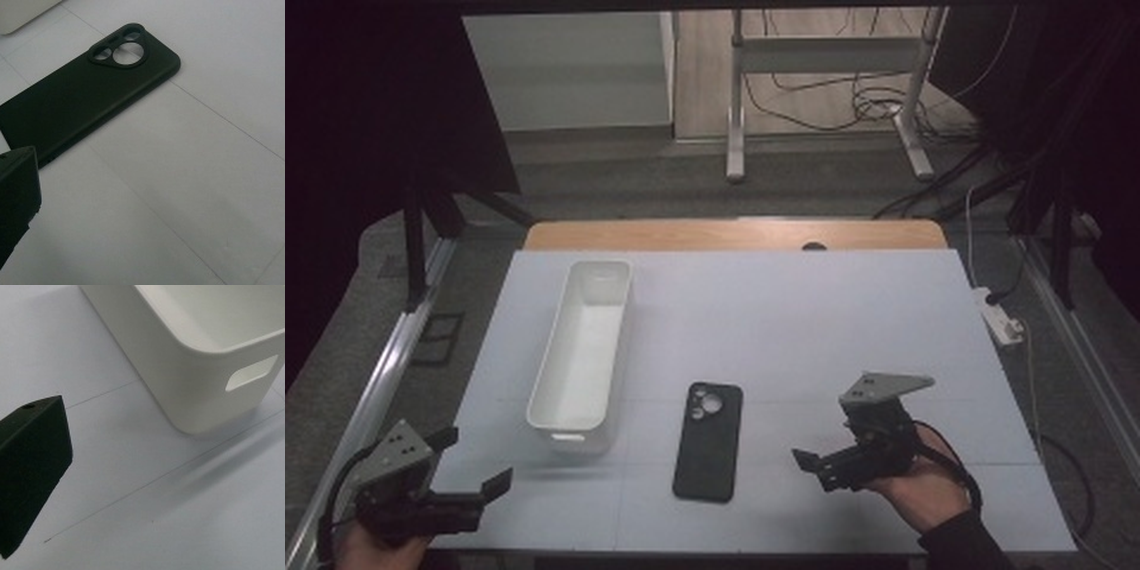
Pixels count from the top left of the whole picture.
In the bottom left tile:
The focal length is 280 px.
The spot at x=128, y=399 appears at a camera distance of 24.4 cm.
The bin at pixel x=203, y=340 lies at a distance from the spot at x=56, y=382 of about 14.7 cm.
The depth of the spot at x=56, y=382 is 25.8 cm.
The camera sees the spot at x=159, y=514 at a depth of 18.7 cm.
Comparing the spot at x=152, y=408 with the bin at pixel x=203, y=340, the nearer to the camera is the spot at x=152, y=408.
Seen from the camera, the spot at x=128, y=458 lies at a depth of 21.2 cm.
